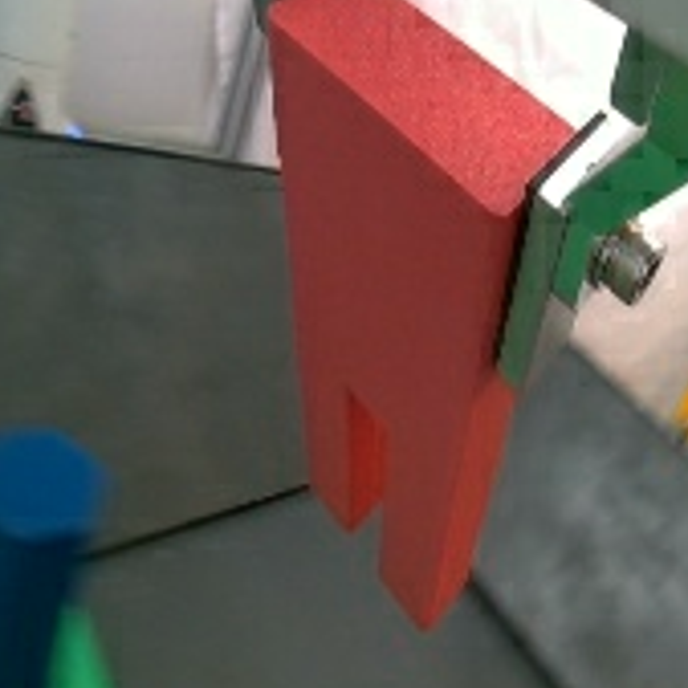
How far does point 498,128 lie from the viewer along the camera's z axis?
0.355 feet

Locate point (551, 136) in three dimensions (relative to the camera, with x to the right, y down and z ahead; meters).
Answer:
(0.035, -0.026, 0.107)

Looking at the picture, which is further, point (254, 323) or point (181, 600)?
point (254, 323)

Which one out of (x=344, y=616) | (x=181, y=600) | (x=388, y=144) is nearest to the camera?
(x=388, y=144)

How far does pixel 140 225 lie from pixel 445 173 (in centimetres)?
40.0

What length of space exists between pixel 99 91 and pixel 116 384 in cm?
64.7

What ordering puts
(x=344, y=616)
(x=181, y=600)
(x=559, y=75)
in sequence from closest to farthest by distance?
1. (x=181, y=600)
2. (x=344, y=616)
3. (x=559, y=75)

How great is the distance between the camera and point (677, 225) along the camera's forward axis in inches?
25.07

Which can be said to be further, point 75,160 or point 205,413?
point 205,413

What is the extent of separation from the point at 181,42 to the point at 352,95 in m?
1.006

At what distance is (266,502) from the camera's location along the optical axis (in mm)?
536

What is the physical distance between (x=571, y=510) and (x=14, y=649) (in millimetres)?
464

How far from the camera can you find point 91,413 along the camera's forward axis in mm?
428

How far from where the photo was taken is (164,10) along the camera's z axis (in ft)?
3.268

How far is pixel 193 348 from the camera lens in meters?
0.489

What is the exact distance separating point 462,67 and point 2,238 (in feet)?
1.197

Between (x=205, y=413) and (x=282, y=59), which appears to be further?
(x=205, y=413)

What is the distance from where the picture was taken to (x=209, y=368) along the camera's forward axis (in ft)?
1.635

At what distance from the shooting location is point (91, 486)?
26.1 centimetres

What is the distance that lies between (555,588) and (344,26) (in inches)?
19.92

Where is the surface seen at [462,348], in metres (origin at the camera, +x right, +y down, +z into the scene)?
(0.023, 0.001, 0.121)

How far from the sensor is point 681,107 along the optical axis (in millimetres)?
81

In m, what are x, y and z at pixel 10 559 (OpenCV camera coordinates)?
(-0.121, 0.059, 0.234)
